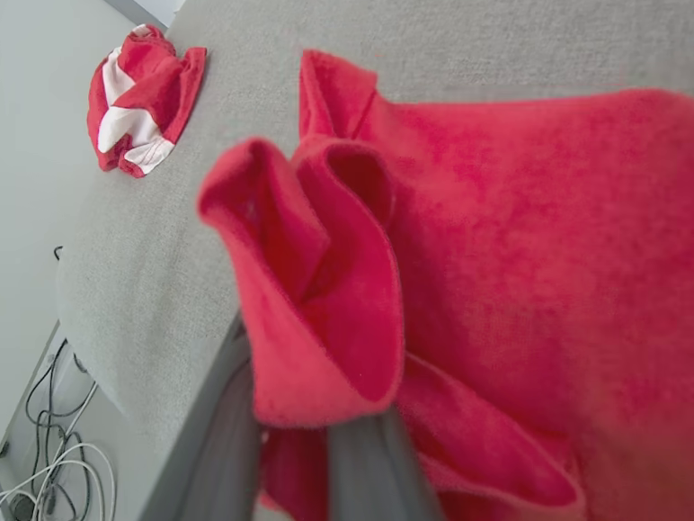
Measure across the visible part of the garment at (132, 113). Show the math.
Physical size ≈ 13.5 cm
Opposite edges: (108, 169), (165, 39)
Size in the image = √((165 - 108)² + (169 - 39)²) = 142 px
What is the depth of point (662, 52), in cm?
15.0
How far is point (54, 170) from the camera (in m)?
0.921
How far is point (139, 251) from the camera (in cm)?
33.3
